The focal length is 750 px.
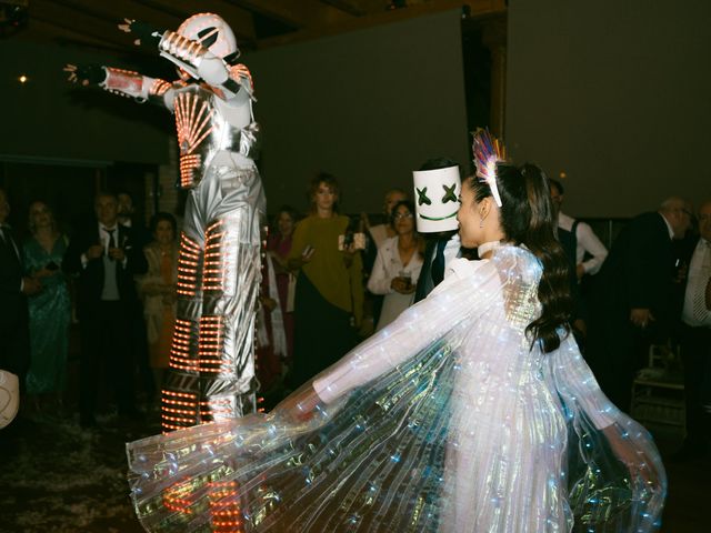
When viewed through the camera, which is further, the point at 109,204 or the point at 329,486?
the point at 109,204

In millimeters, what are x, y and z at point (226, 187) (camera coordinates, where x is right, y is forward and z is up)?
(-491, 2861, 301)

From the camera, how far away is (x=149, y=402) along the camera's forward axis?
530 centimetres

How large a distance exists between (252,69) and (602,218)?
372 cm

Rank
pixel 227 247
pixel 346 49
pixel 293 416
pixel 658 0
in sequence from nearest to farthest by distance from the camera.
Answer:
pixel 293 416 → pixel 227 247 → pixel 658 0 → pixel 346 49

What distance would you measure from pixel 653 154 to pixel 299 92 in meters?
3.29

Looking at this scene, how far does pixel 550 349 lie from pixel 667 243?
2922 millimetres

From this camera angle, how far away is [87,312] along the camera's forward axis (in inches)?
188

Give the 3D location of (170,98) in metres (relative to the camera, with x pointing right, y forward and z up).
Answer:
(-0.76, 3.09, 0.69)

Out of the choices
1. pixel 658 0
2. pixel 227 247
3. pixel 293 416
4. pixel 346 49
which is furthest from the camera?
pixel 346 49

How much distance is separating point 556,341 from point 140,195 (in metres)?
7.34

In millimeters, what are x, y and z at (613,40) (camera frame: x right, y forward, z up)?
(1720, 5020, 1505)

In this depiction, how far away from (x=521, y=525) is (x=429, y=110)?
4713mm

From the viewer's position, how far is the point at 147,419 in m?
4.85

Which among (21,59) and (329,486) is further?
(21,59)

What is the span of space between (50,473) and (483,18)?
4.30 m

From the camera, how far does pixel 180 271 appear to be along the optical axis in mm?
3016

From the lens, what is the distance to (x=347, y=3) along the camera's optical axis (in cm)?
656

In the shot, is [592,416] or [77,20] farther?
[77,20]

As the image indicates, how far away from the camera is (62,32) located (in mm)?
7316

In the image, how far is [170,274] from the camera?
5.18 m

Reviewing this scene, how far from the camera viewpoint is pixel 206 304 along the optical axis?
9.41 feet

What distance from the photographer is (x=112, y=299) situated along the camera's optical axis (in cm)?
482
